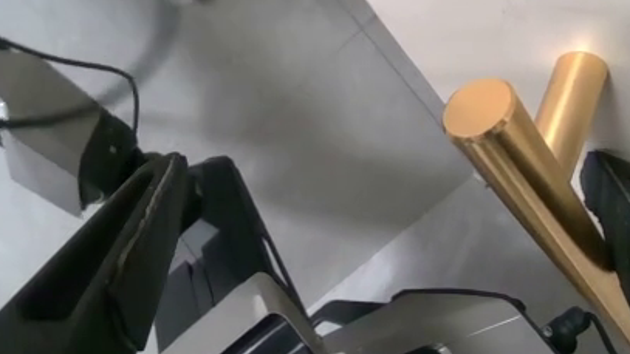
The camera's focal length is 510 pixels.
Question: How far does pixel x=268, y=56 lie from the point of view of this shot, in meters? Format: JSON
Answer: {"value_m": 0.657}

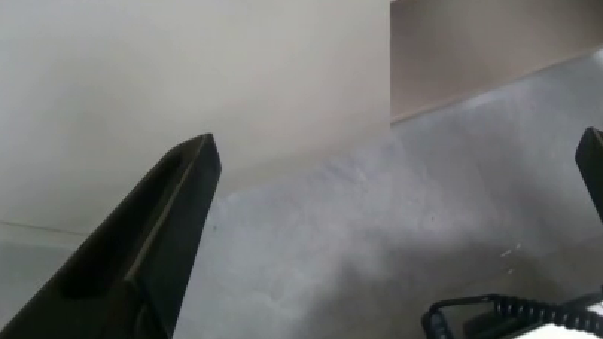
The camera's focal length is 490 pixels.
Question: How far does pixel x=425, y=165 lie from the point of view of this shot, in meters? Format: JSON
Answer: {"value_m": 0.692}

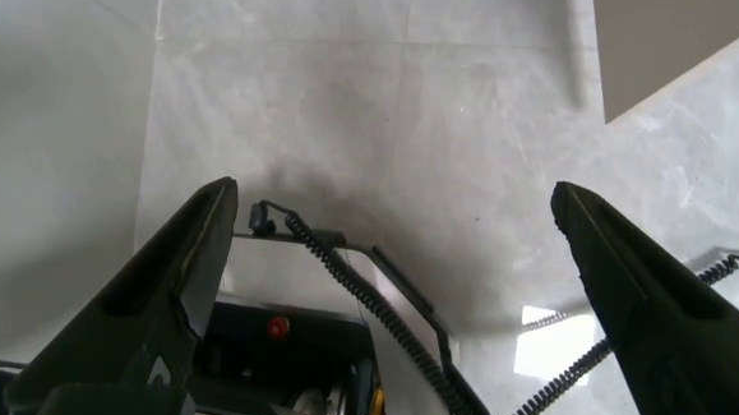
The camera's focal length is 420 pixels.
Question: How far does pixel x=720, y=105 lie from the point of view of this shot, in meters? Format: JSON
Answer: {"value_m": 0.650}

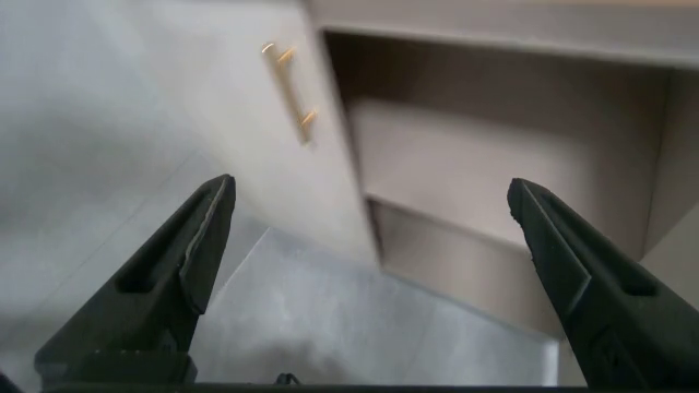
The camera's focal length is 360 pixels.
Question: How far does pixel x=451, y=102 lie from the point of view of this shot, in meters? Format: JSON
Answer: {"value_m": 0.691}

